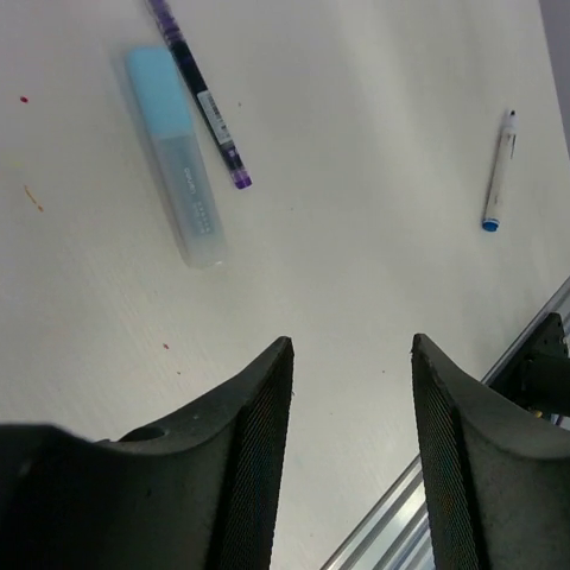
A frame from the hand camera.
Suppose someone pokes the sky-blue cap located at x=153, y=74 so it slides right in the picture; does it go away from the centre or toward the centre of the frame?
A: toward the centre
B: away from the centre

A

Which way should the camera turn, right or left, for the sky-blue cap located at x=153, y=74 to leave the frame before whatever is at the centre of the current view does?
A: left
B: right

B

